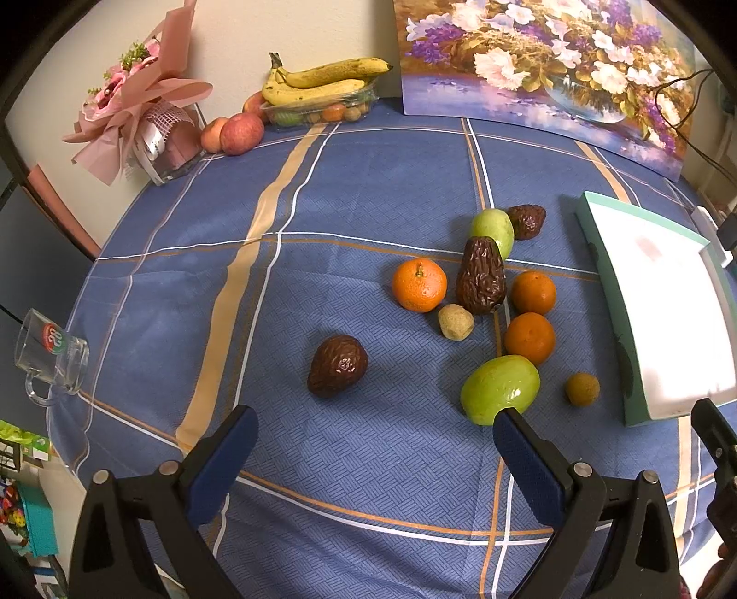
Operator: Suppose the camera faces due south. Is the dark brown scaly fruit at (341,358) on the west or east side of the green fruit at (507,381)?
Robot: East.
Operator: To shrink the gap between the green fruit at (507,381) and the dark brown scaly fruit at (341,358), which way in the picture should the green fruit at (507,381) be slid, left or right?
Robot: Left.
